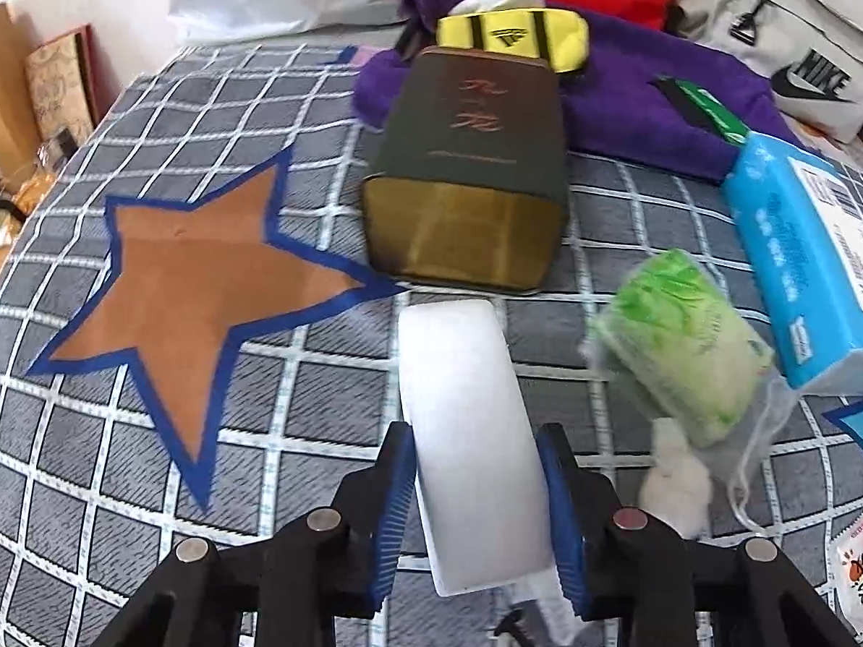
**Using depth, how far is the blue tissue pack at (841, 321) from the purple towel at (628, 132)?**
Best guess: 167 mm.

